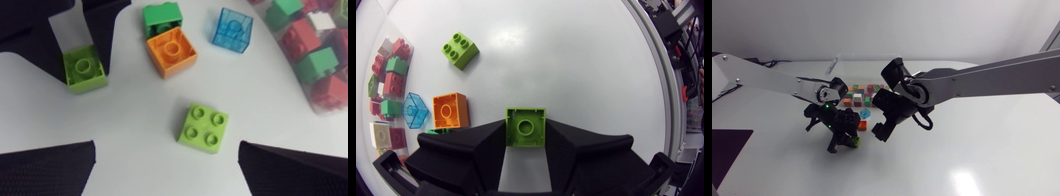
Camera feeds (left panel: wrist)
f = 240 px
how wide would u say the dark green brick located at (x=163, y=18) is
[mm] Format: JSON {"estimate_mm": 34}
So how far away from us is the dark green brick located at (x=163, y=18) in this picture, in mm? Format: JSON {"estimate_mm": 191}
